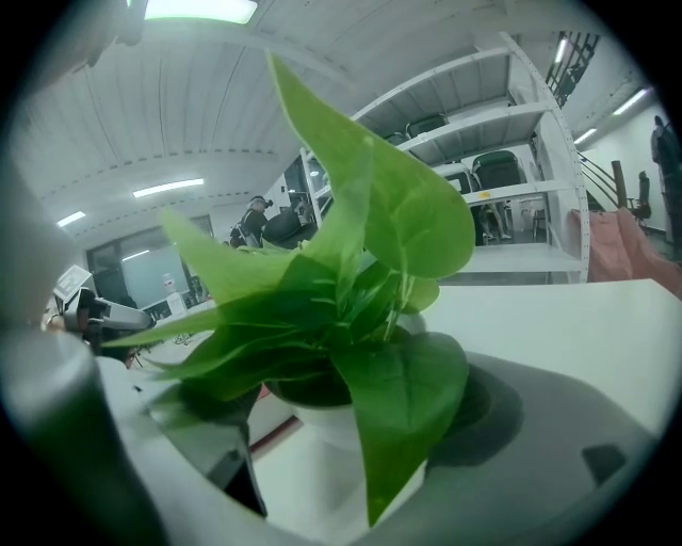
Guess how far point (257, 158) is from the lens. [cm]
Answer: roughly 236.0 centimetres
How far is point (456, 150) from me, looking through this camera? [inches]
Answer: roughly 34.5 inches
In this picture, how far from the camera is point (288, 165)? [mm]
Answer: roughly 2754 millimetres
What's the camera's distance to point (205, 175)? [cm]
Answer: roughly 213.8 centimetres
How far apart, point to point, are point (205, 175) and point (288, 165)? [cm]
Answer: roughly 159.7 centimetres
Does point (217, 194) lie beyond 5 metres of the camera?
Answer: no
